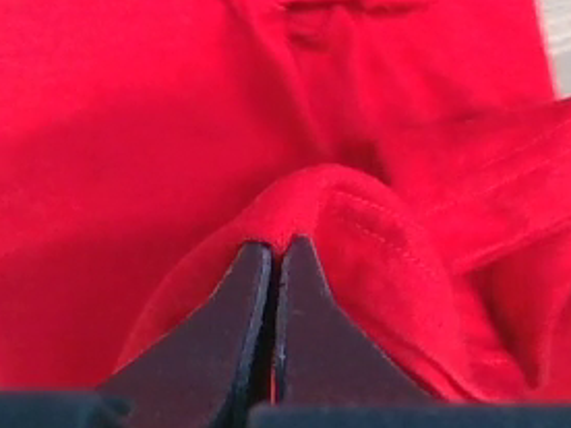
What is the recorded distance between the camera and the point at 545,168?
0.631 feet

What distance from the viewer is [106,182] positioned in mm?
234

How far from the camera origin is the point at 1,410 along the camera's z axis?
0.04m

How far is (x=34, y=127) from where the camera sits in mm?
226

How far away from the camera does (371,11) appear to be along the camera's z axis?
0.27 m

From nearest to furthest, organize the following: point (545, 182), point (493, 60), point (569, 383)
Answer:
point (545, 182) → point (569, 383) → point (493, 60)

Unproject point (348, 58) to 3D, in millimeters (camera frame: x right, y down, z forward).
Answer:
(21, -52, 265)

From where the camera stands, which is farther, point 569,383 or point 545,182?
point 569,383

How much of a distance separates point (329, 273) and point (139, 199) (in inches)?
3.45

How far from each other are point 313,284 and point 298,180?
4.6cm

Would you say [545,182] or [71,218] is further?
[71,218]

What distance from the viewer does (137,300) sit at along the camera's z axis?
0.773ft

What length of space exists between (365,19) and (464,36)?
0.04 meters

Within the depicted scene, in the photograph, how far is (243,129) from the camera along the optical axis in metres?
0.25

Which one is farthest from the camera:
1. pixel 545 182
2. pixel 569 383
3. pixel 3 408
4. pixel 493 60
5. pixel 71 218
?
pixel 493 60

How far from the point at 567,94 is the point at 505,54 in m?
0.04

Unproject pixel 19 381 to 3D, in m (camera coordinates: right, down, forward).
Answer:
(-0.073, 0.045, 0.228)

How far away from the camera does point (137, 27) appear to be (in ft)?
0.78

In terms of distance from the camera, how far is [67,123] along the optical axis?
230 mm

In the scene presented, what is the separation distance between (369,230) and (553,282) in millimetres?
64

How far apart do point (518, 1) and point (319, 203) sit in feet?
0.58

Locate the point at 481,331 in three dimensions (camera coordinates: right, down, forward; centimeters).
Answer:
(5.3, 3.2, 22.2)
